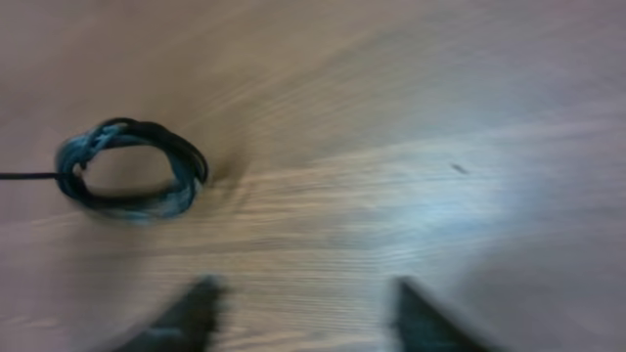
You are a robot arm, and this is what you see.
Between point (33,274) and point (26,147), what's closest to the camera? point (33,274)
Checking: how far is point (291,107) from my camera right now? No need to be exact. Spell it out. thirty-five centimetres
What's the depth to point (503,94)? No need to be exact. Spell it out. twenty-six centimetres
Which one's further back, point (573,161) or point (192,253)? point (192,253)
How far away from the viewer does point (614,267) sit? No need to be exact. Spell it out. twenty-one centimetres
